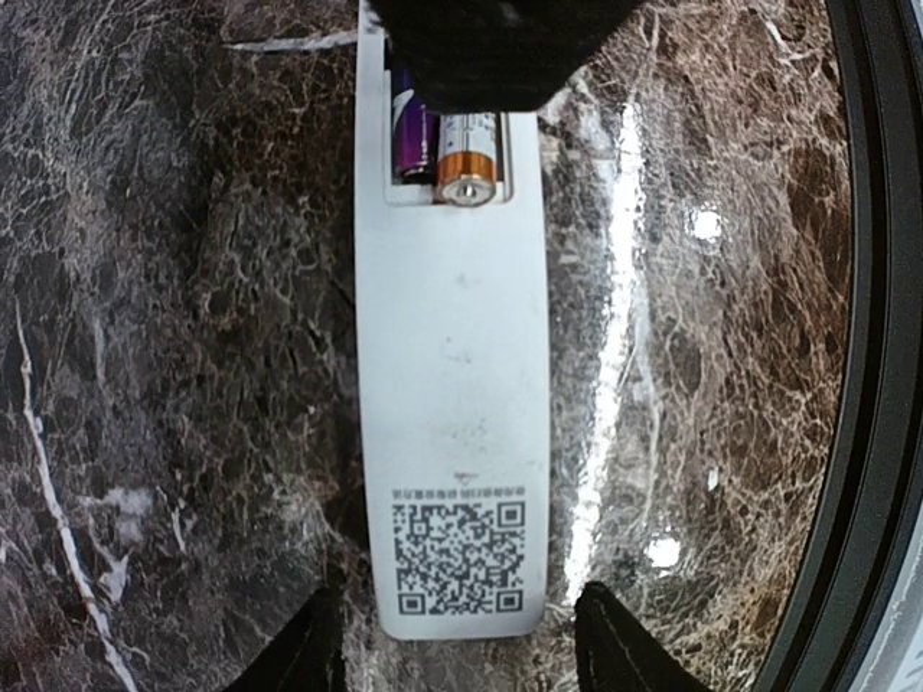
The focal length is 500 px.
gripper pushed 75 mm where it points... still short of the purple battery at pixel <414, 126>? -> No
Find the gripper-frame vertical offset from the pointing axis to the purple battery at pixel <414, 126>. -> Up: 90 mm
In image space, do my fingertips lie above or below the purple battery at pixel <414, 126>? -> Below
